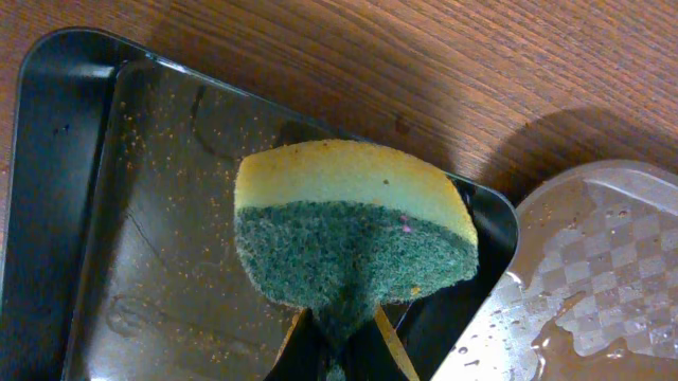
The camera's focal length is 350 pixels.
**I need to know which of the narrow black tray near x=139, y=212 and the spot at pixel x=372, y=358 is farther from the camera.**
The narrow black tray near x=139, y=212 is further.

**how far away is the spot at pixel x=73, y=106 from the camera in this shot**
The spot at pixel x=73, y=106 sits about 13.1 cm away.

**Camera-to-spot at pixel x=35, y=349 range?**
That's 17.3 cm.

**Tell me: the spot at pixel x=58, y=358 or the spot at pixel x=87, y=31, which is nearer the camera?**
The spot at pixel x=87, y=31 is closer.

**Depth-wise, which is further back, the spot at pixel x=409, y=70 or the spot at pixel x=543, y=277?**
The spot at pixel x=543, y=277 is more distant.

